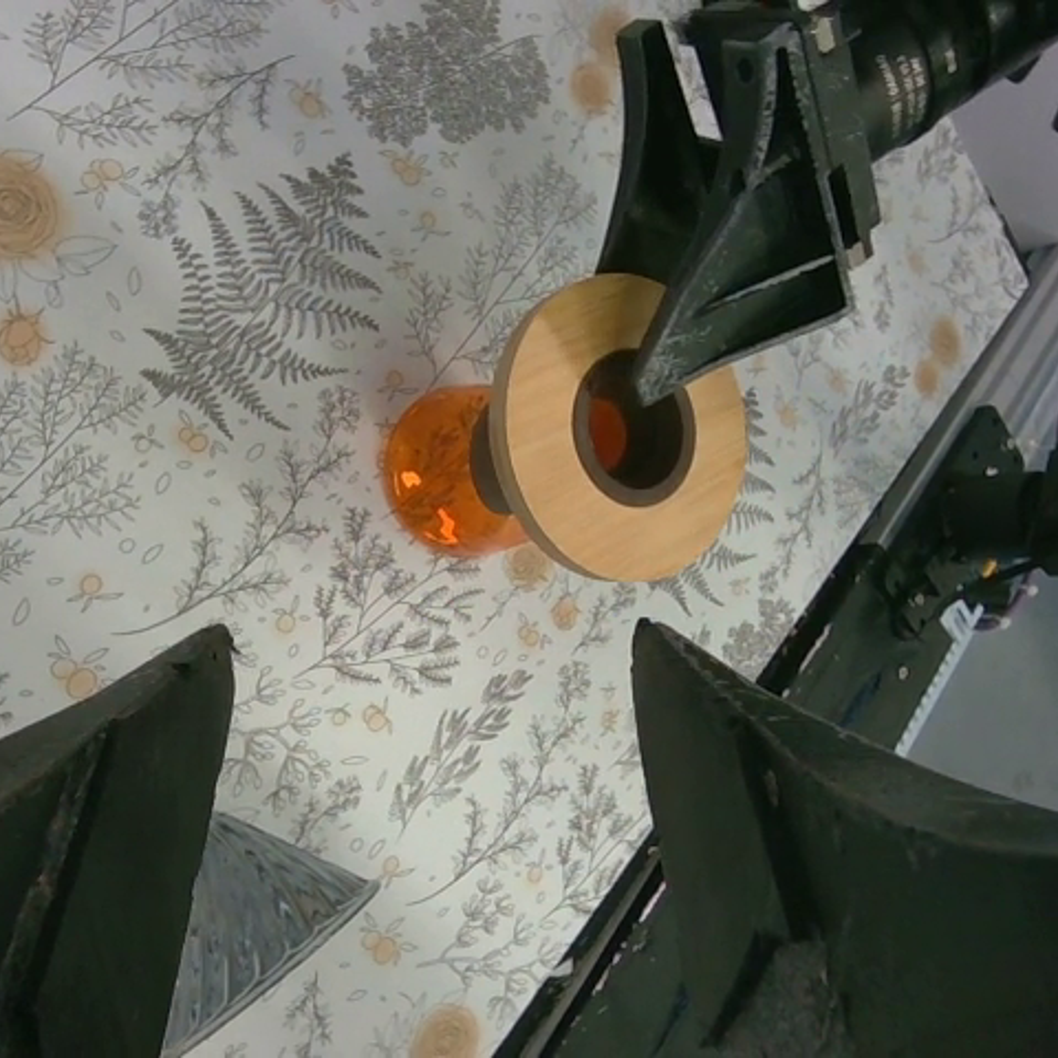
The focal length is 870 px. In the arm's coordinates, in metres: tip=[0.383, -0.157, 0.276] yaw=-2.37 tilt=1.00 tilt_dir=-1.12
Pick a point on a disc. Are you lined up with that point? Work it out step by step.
Disc: at (627, 523)
Where the gripper would land if it went straight down: (176, 608)
Offset right in the picture ~ 0.145 m
Offset up in the picture ~ 0.034 m
Picture right, in the arm's axes = (cos(yaw), sin(yaw)) = (cos(-2.37), sin(-2.37)) = (-0.717, -0.697)
Picture up, in the arm's axes = (-sin(yaw), cos(yaw)) = (0.697, -0.717)
Move = offset right * picture right + offset up * picture up = 0.145 * (-0.717, -0.697) + 0.034 * (0.697, -0.717) = (-0.080, -0.125) m
New position = tip + move = (0.383, -0.157) + (-0.080, -0.125) = (0.303, -0.282) m
Distance to move = sqrt((-0.080)**2 + (-0.125)**2) = 0.148 m
Lined up (within 0.02 m)? 0.148 >= 0.02, so no
